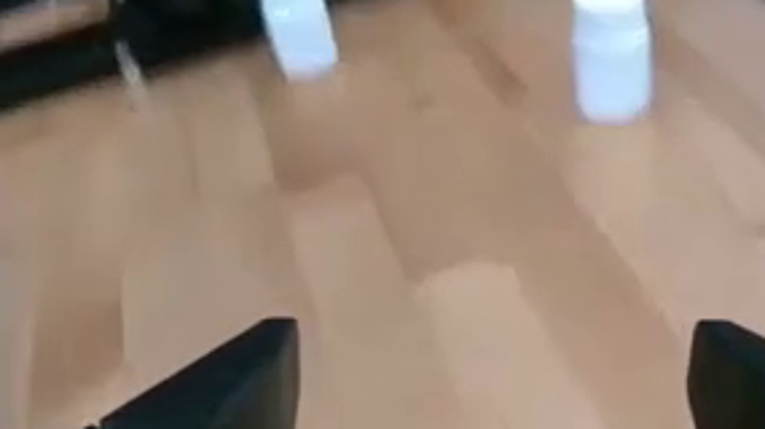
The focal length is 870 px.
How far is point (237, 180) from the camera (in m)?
0.508
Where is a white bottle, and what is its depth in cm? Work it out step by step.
Pixel: (610, 9)
Opposite edges: (573, 46), (650, 46)
Span in pixels = 650 - 573 = 77 px
Physical span ≈ 4.0 cm
Depth = focal length × physical span / span in pixels = 870 × 4.0 / 77 = 45.2 cm
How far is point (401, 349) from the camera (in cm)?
38.6
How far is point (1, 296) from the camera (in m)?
0.471
